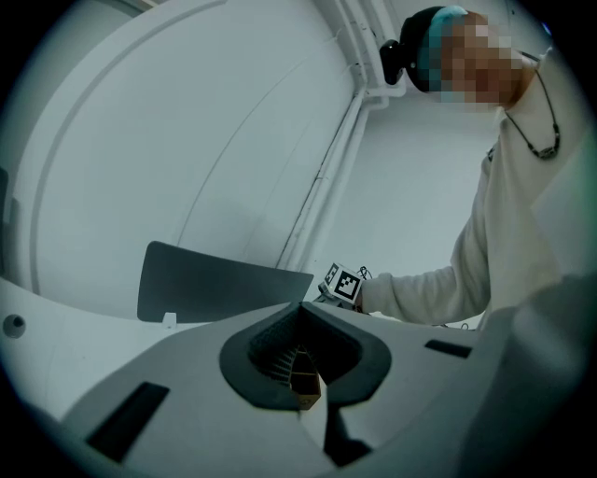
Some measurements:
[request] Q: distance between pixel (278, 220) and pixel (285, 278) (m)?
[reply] roughly 0.288 m
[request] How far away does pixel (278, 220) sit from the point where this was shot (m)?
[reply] Looks like 0.697 m.
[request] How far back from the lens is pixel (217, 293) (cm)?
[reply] Pixel (217, 293) sits about 40.6 cm away.
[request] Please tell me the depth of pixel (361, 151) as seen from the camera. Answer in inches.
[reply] It's roughly 47.1 in from the lens.
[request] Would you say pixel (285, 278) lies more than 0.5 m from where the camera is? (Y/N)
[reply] Y
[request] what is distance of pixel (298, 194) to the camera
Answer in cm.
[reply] It's about 75.4 cm away.
